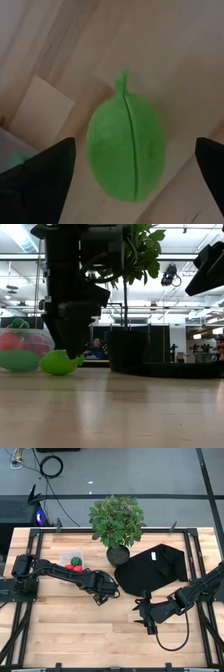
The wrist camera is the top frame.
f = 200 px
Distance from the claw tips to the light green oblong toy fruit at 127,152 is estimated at 1cm.
